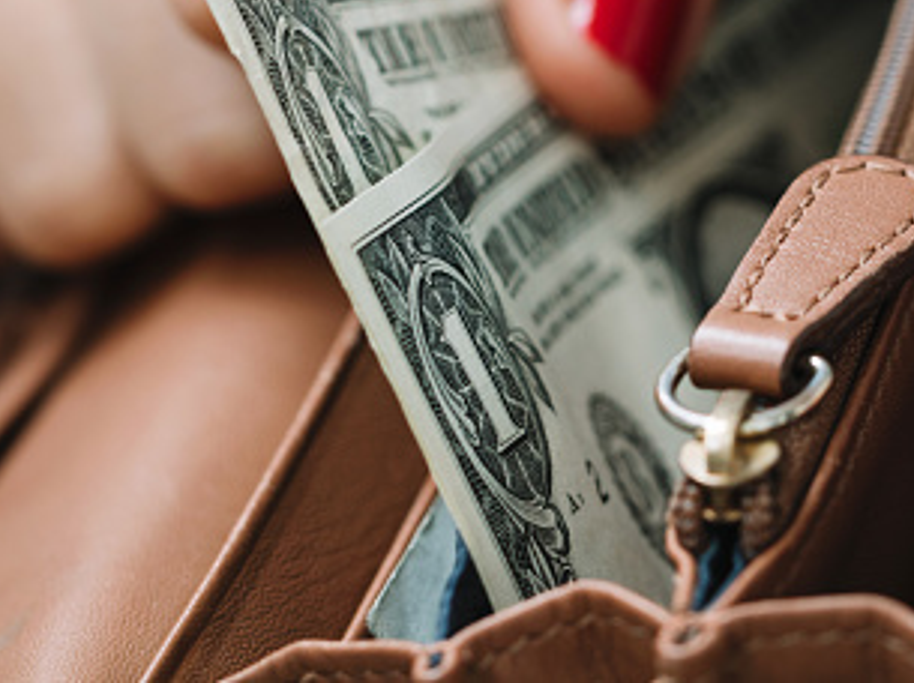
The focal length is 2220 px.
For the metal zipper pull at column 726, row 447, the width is 0.010 meters.
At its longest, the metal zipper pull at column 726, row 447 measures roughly 0.016 meters.
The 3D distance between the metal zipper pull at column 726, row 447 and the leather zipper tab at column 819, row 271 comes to 0.016 meters.
